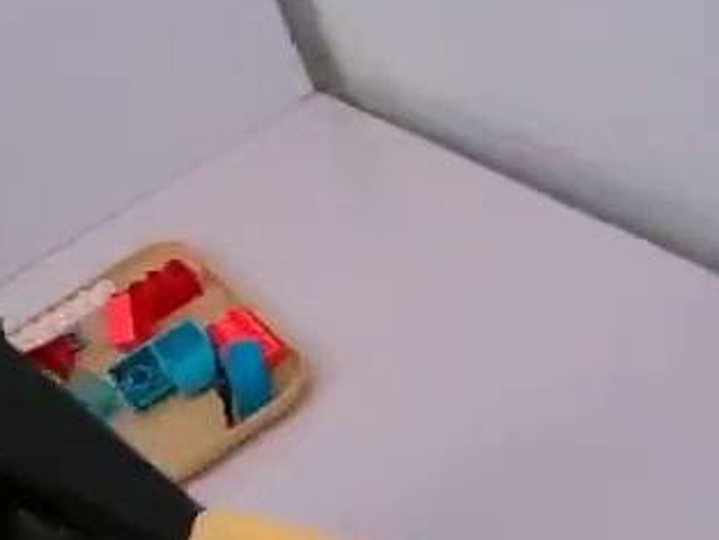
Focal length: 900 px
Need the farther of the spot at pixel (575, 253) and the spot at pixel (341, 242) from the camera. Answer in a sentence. Of the pair the spot at pixel (575, 253) and the spot at pixel (341, 242), the one farther out is the spot at pixel (341, 242).
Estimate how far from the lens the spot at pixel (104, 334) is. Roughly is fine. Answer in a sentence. Looking through the camera, the spot at pixel (104, 334) is about 632 millimetres away.
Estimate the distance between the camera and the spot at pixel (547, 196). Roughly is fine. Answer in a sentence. The distance between the lens and the spot at pixel (547, 196) is 597 millimetres.
